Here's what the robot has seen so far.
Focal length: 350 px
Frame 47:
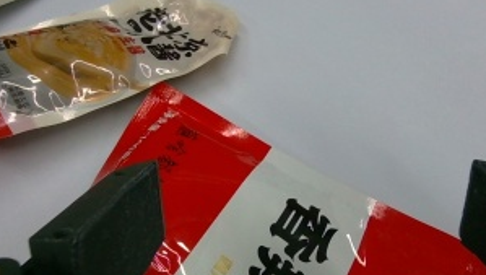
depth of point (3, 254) Roughly 14.3 cm.
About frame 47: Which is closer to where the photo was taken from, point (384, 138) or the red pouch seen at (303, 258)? The red pouch seen at (303, 258).
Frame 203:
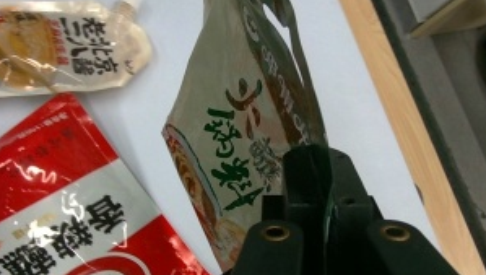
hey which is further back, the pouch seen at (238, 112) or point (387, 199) Point (387, 199).
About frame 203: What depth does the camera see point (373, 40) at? Roughly 50.1 cm.
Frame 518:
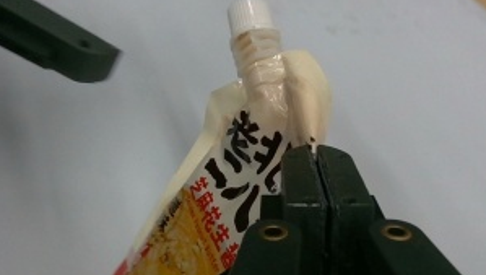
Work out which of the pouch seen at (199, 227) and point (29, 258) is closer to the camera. The pouch seen at (199, 227).
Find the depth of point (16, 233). Roughly 20.9 cm.
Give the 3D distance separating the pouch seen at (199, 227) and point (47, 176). Roughly 14.1 cm.
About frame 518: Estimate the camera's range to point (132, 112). Roughly 26.0 cm.
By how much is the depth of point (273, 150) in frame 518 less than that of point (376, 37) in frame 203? 39.0 cm.
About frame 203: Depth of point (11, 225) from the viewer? Roughly 25.7 cm.
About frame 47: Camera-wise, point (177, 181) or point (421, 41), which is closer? Point (177, 181).
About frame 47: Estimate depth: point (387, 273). Roughly 14.1 cm.
